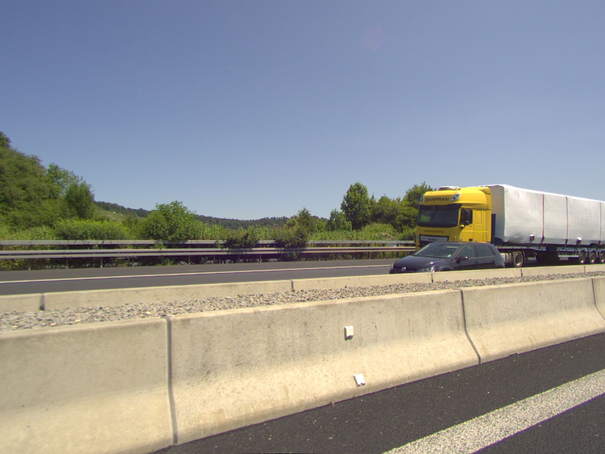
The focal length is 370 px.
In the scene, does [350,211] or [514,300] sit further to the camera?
[350,211]

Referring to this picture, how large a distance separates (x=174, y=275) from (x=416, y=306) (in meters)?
9.89

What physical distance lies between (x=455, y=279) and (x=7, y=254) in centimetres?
1607

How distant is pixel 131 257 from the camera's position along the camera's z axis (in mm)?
19357

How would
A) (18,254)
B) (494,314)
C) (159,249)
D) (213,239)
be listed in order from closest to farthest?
(494,314)
(18,254)
(159,249)
(213,239)

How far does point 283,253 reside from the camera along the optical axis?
21.1 metres

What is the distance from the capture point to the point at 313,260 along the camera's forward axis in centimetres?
1934

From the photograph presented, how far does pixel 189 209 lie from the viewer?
1921 centimetres

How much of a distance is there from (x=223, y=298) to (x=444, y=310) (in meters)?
2.86

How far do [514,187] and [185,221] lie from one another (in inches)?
673

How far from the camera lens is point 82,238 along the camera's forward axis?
15.8m

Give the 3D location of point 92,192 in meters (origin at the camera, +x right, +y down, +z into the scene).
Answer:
(-23.20, -3.69, 39.92)

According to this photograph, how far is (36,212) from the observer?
35.2 metres

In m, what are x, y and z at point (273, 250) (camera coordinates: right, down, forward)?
(-1.65, 1.25, 20.72)

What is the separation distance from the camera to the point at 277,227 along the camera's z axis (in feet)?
71.2

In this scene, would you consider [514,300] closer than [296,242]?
Yes

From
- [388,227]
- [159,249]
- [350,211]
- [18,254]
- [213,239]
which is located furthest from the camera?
[350,211]

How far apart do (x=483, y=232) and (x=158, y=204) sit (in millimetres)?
16158

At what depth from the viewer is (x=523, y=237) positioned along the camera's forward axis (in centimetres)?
2053

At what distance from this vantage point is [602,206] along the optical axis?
25.3 m

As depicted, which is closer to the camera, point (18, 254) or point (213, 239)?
point (18, 254)

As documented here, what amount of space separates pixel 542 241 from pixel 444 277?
1964 centimetres

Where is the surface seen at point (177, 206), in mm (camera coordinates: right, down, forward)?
(-6246, -973, 18341)
